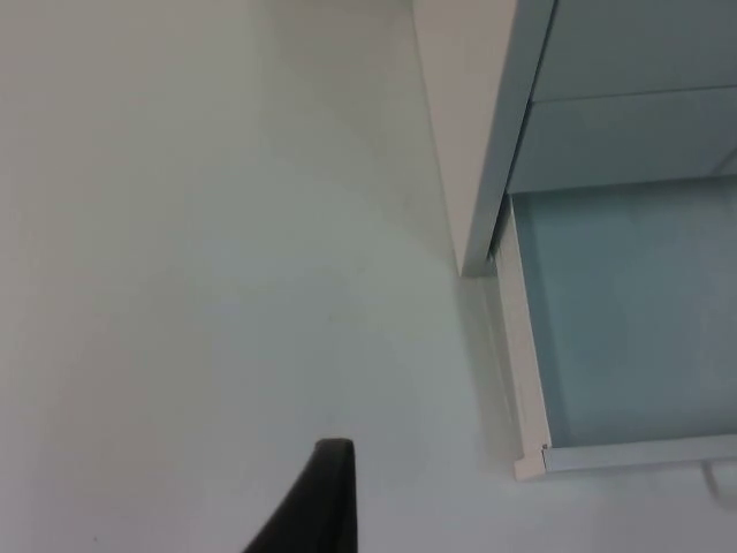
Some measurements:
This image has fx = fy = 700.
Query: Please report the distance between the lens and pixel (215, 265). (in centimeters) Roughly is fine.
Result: 49 centimeters
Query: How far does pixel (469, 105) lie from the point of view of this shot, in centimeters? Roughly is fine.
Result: 39 centimeters
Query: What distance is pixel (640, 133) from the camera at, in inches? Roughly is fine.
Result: 14 inches
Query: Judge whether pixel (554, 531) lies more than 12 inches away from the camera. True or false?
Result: true
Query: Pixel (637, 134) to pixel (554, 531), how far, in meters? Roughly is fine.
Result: 0.23 meters
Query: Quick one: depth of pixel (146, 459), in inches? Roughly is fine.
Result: 17 inches
